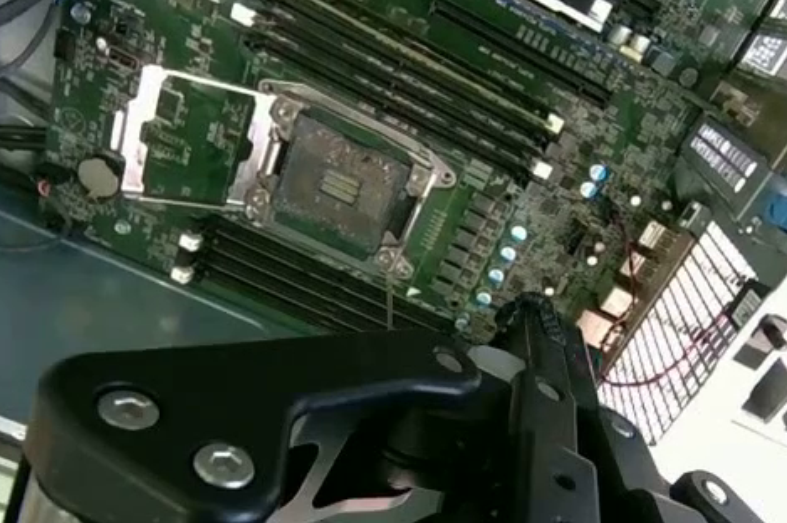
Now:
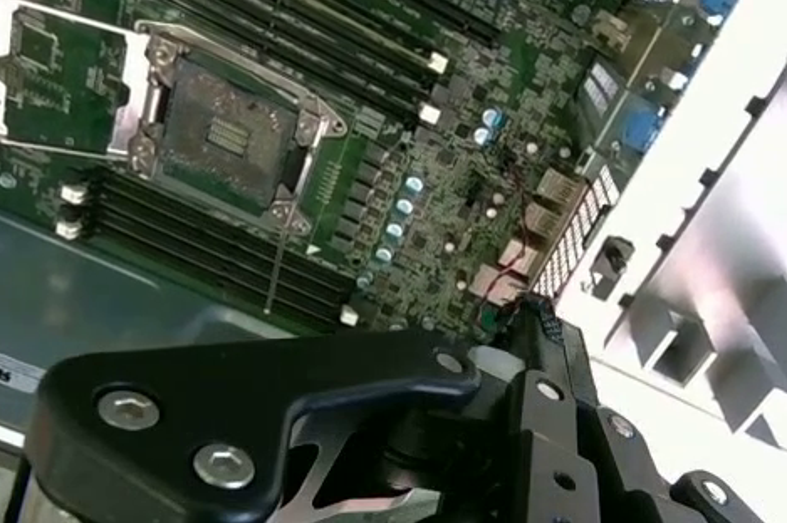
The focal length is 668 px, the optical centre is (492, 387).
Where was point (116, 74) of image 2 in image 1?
[236, 129]
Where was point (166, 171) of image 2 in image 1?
[278, 219]
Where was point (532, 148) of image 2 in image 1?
[636, 200]
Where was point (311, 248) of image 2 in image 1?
[411, 291]
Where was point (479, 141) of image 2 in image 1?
[584, 193]
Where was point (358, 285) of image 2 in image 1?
[456, 326]
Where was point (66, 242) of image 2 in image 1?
[177, 285]
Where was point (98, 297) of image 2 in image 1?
[212, 340]
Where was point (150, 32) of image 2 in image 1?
[274, 91]
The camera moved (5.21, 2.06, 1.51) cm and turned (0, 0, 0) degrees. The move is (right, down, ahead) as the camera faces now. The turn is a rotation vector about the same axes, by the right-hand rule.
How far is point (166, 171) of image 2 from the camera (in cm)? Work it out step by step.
Match in image 1: (278, 219)
Lens distortion: small
Corrected for the turn = (278, 219) rotated by (0, 0, 0) degrees = (278, 219)
Parallax in x = 278 − 166 = 112 px
Pixels from centre = 278 − 492 = -214 px
Depth = (focal length × move right − pixels from centre × move ahead) ÷ parallax = (668 × 5.21 − (-214) × 1.51) ÷ 112 = (3480.28 − (-323.14)) ÷ 112 = 3803.42 ÷ 112 = 34.0 cm
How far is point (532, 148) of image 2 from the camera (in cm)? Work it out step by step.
Match in image 1: (636, 200)
Lens distortion: small
Corrected for the turn = (636, 200) rotated by (0, 0, 0) degrees = (636, 200)
Parallax in x = 636 − 532 = 104 px
Pixels from centre = 636 − 492 = 144 px
Depth = (focal length × move right − pixels from centre × move ahead) ÷ parallax = (668 × 5.21 − 144 × 1.51) ÷ 104 = (3480.28 − 217.44) ÷ 104 = 3262.84 ÷ 104 = 31.4 cm
